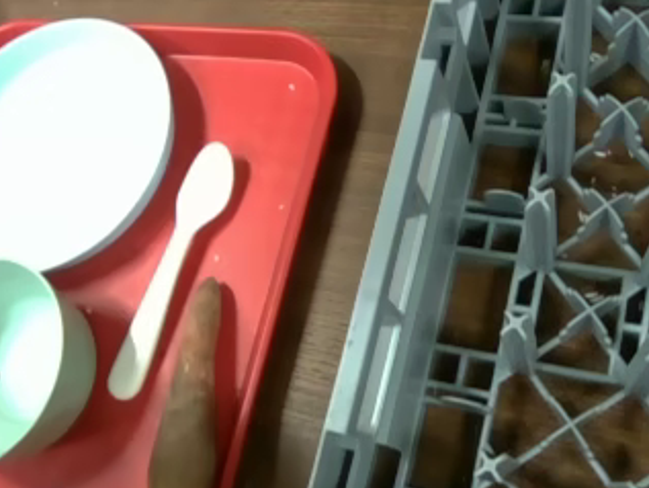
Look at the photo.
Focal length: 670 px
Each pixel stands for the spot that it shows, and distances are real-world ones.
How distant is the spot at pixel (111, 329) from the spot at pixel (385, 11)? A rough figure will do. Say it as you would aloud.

Twenty-six centimetres.

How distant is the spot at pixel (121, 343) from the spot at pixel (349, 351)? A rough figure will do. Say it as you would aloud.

Twenty centimetres.

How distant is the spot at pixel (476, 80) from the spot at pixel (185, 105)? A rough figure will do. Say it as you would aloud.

Nineteen centimetres.

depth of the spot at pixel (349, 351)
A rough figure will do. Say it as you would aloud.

Twenty-five centimetres.

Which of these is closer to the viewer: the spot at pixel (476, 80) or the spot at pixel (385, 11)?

The spot at pixel (476, 80).

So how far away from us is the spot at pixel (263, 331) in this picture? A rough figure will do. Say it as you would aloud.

Thirty-six centimetres.

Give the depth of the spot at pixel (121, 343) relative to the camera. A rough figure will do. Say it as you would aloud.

Forty centimetres.

